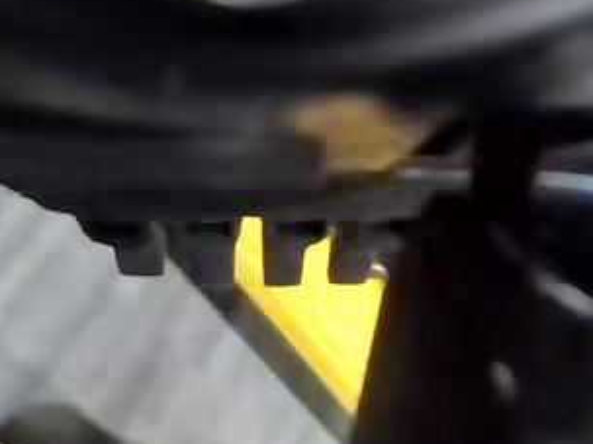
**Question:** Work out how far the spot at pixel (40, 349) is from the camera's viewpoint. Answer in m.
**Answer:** 0.685 meters.

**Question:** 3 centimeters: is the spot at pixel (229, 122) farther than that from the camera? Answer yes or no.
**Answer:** Yes.

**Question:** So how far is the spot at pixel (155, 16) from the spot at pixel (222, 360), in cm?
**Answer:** 89.5 centimeters.

